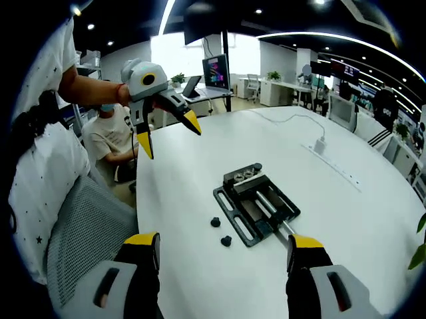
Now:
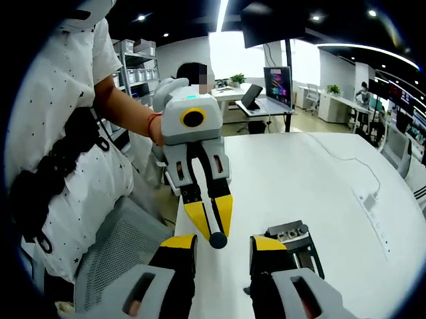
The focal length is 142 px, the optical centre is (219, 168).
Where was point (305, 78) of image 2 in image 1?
[245, 69]
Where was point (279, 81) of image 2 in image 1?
[217, 68]
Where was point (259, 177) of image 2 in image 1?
[207, 147]
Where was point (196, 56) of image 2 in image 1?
hidden
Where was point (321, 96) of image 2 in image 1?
[262, 83]
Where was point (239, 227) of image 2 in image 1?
[197, 187]
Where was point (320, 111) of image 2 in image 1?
[262, 97]
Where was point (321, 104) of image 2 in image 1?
[262, 91]
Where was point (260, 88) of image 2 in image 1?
[199, 76]
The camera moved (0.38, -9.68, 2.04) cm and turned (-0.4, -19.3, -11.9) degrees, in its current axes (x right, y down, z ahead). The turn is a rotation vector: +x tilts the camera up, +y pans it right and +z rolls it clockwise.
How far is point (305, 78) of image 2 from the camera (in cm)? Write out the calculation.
Match in image 1: (245, 69)
Lens distortion: too large to triangulate
Depth: about 316.8 cm
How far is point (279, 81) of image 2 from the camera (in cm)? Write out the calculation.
Match in image 1: (217, 68)
Lens distortion: too large to triangulate
Depth: about 64.2 cm
